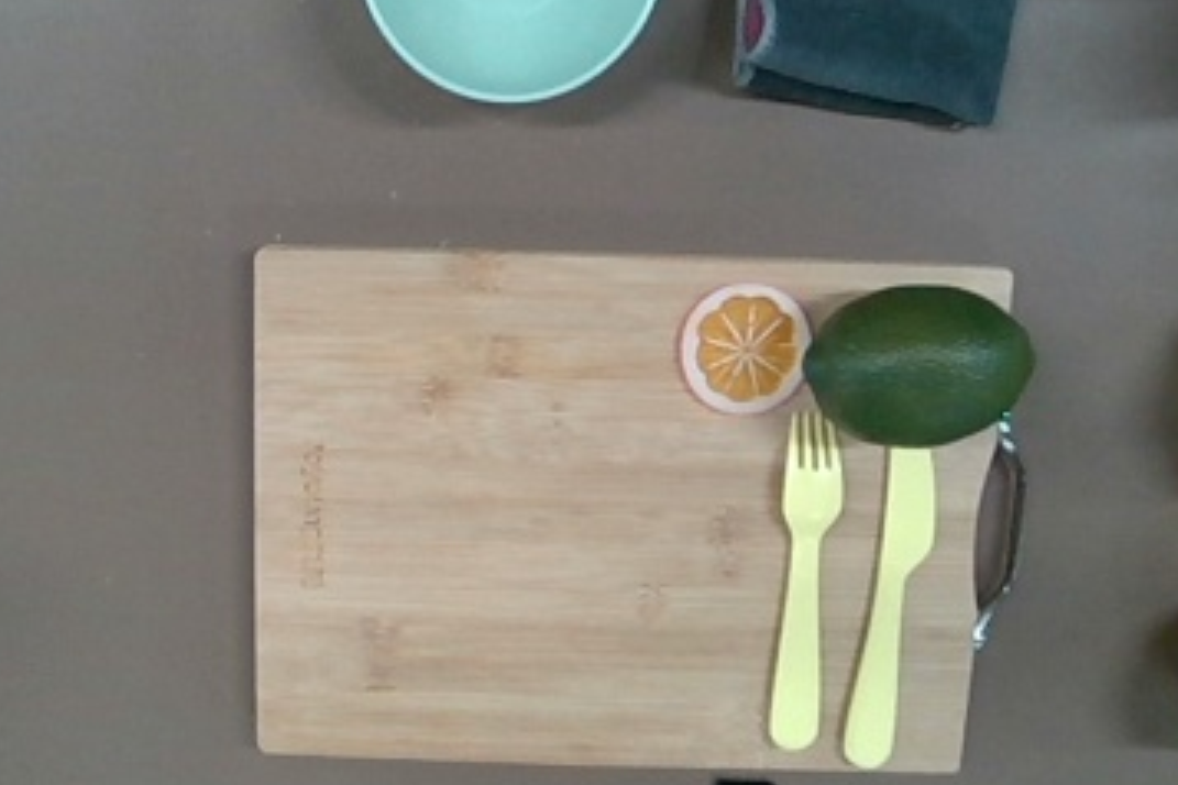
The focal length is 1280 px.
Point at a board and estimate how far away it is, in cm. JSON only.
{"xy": [490, 509], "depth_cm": 57.4}
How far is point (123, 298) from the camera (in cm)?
57.7
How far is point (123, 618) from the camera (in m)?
0.604
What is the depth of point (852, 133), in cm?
55.4
